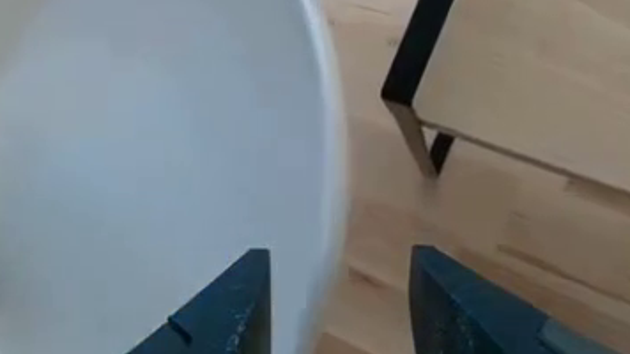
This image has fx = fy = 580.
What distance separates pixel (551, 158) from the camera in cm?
20.5

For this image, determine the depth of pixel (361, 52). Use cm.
38.7

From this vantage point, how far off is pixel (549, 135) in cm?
20.6

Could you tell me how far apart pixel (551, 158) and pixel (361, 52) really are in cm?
20.4

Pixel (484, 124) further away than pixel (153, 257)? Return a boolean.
true

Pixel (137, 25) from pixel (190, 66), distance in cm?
3.0

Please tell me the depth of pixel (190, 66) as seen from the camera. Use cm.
16.9

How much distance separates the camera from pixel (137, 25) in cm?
18.4

